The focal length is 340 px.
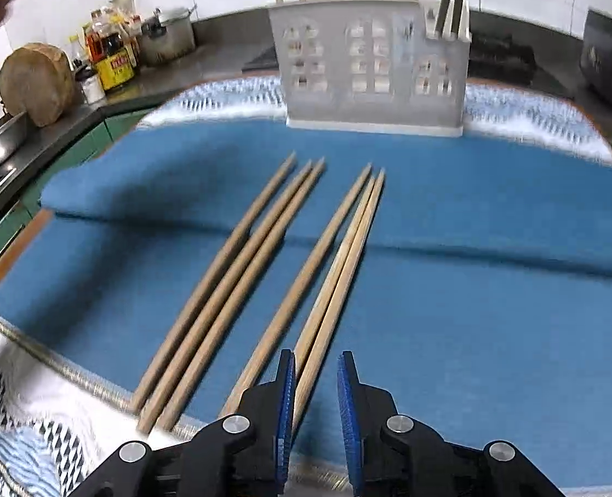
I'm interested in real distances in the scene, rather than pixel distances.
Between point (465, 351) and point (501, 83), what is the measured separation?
61.7 centimetres

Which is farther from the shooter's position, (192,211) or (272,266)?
(192,211)

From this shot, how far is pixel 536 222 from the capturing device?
209mm

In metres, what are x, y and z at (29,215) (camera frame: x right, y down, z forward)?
(-0.664, -0.096, 0.607)

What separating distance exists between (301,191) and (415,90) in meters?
0.159

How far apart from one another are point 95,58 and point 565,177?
3.806ft

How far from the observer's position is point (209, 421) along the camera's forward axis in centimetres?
15.3

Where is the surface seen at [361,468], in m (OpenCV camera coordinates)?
(0.013, 0.050, 0.064)

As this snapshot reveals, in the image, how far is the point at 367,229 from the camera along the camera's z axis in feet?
0.732

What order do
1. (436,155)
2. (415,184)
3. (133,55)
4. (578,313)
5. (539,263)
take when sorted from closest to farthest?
(578,313) < (539,263) < (415,184) < (436,155) < (133,55)

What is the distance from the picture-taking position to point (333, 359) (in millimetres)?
171

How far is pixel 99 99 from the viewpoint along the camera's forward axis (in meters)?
0.826

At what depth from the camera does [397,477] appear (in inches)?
2.38

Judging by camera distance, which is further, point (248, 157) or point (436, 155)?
point (248, 157)

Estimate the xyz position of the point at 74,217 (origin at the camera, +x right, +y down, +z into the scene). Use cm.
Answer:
(-26.2, -4.1, 31.6)

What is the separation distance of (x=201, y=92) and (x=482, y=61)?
2.094 feet

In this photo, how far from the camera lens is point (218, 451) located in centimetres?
6.4

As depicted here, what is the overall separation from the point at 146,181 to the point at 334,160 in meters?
0.191

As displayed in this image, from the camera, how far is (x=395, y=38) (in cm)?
25.6

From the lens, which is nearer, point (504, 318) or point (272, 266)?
point (504, 318)

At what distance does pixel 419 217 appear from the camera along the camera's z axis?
0.229 metres

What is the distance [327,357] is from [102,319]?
0.164 metres

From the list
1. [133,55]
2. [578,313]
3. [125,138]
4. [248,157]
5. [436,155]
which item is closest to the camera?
[578,313]
